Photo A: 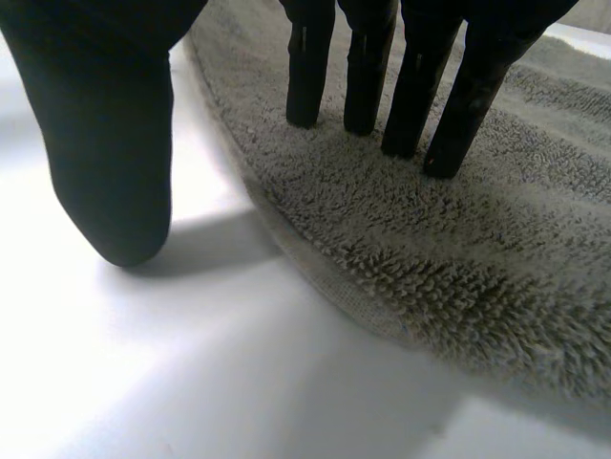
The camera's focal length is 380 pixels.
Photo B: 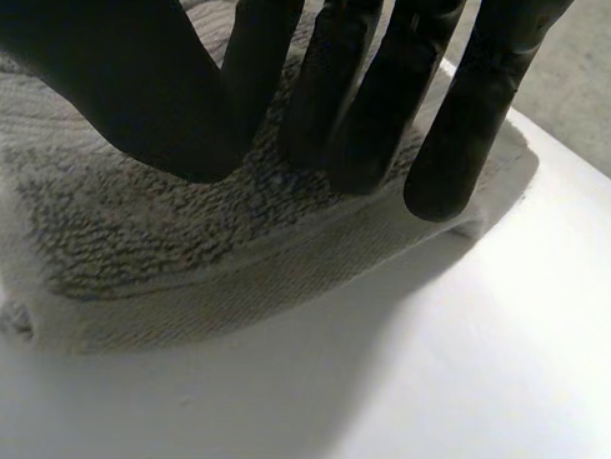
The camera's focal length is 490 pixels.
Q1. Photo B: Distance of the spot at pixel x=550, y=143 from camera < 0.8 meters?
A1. Yes

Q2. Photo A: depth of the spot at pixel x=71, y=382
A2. 0.148 meters

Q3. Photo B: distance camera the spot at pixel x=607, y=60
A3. 0.514 meters

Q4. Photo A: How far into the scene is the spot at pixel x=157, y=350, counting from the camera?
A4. 0.157 meters

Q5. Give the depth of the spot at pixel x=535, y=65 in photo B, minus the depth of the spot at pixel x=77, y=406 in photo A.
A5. 0.407 meters

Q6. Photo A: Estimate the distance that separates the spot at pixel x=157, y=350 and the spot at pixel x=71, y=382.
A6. 0.034 meters

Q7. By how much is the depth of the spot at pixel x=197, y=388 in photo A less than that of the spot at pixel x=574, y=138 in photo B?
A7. 0.403 meters

